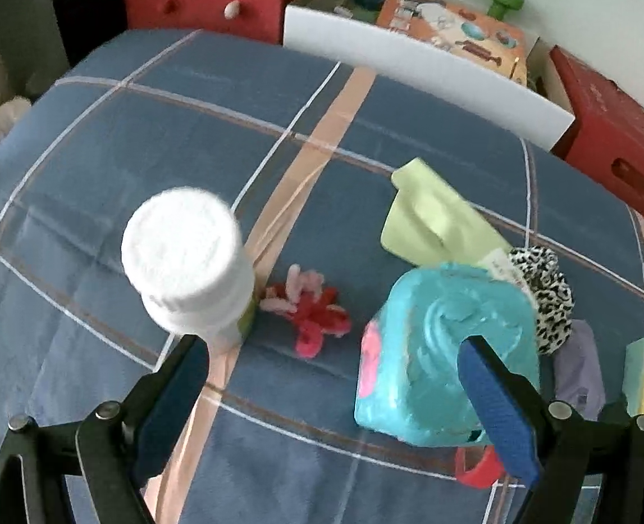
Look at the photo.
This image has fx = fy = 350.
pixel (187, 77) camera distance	12.1 inches.
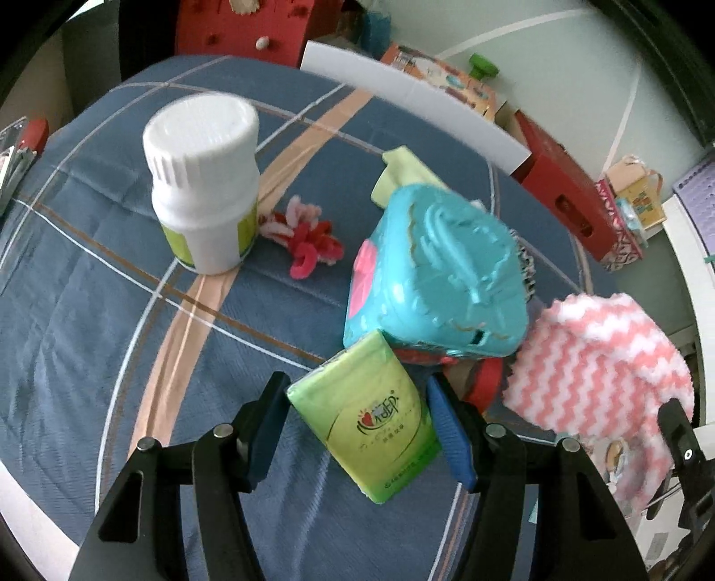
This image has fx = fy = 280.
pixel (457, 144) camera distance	12.4 inches.
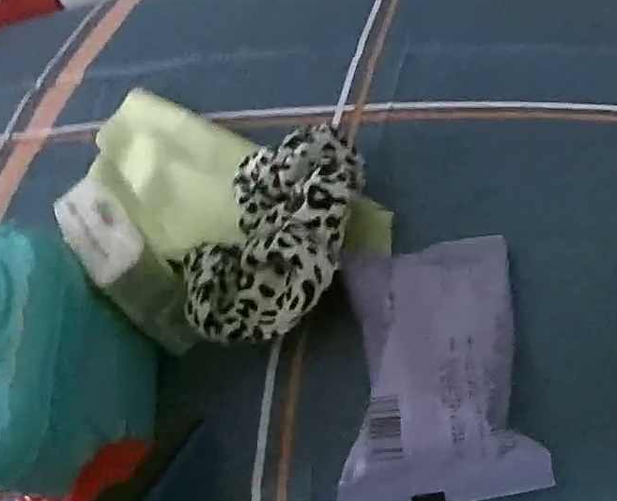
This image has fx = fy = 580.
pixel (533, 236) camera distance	8.1 inches.
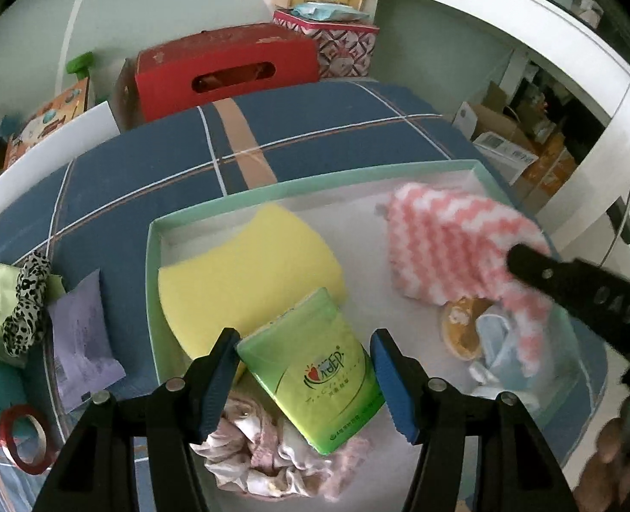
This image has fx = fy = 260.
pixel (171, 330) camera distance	5.2 inches.
